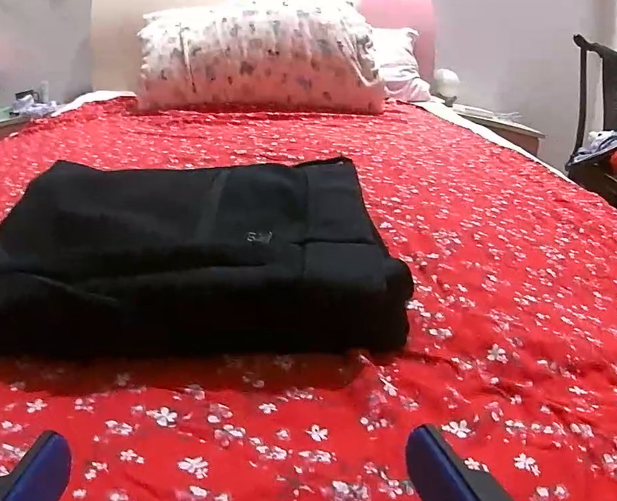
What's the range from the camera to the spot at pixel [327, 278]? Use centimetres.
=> around 19.7 centimetres
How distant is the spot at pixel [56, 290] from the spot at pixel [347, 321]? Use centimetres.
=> around 14.5 centimetres
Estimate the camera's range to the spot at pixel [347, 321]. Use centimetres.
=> around 20.5 centimetres
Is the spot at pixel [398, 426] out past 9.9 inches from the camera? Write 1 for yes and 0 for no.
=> 0
